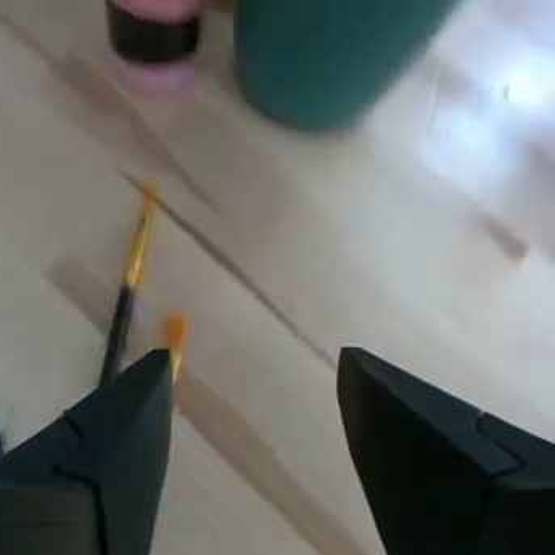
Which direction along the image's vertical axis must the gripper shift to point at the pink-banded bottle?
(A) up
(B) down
A
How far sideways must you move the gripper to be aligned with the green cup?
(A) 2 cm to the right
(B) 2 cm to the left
A
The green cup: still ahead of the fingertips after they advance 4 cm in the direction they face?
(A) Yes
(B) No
A
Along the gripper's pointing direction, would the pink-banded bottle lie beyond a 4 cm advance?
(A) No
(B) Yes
B
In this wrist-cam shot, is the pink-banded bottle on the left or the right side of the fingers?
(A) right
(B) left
B
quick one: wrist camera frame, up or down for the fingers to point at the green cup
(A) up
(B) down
A
